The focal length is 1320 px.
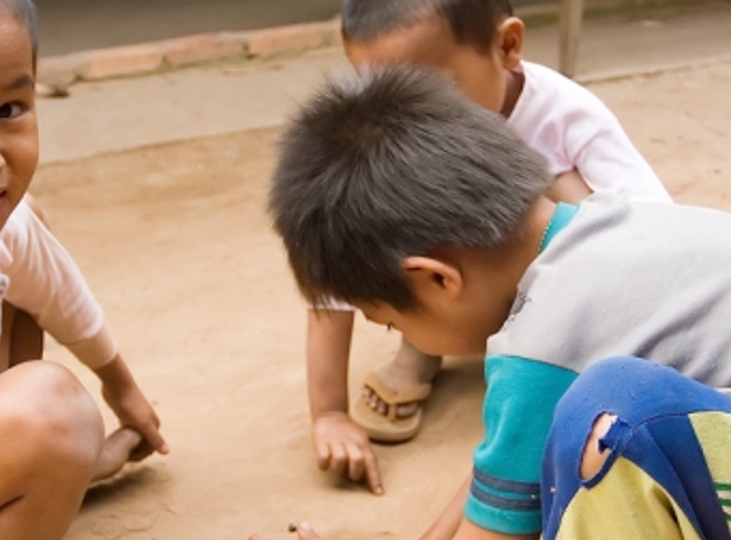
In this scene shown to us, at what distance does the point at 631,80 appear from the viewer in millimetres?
5006

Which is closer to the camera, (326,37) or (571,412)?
(571,412)

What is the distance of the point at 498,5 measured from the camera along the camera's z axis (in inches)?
101

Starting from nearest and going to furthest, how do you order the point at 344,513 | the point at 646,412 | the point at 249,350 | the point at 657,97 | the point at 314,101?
the point at 646,412, the point at 314,101, the point at 344,513, the point at 249,350, the point at 657,97

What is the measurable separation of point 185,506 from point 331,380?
0.36m

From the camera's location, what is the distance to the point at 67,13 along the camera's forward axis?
6001 mm

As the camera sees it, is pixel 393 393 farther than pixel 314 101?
Yes

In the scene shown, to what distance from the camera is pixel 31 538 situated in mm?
1761

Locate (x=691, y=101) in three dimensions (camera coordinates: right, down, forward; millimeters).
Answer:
(1153, -593, 4730)

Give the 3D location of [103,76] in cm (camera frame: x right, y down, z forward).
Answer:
(-95, -71, 487)

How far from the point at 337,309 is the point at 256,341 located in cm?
66

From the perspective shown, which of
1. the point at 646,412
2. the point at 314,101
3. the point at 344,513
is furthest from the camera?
the point at 344,513

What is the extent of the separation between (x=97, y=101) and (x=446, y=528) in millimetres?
2974

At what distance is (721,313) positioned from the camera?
1561 millimetres

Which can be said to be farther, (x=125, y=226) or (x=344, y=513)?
(x=125, y=226)

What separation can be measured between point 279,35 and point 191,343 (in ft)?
8.64

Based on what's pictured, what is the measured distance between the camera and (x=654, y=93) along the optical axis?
4837 mm

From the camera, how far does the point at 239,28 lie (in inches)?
222

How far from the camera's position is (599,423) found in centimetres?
143

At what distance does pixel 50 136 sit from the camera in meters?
4.29

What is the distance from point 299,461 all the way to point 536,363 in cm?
96

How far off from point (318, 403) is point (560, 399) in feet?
3.23

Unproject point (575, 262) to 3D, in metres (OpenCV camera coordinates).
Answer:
(0.25, -0.01, 1.59)
